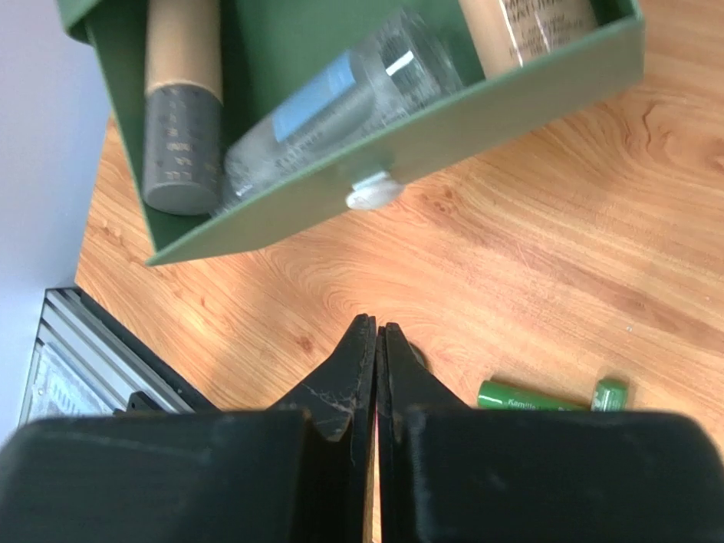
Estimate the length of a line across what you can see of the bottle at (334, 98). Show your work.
Actual size ≈ 9.7 cm
Opposite edges: (226, 155), (440, 44)
Size in the image = √((440 − 226)² + (155 − 44)²) = 241 px
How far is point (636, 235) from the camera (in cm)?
29.2
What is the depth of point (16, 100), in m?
0.50
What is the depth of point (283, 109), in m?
0.19
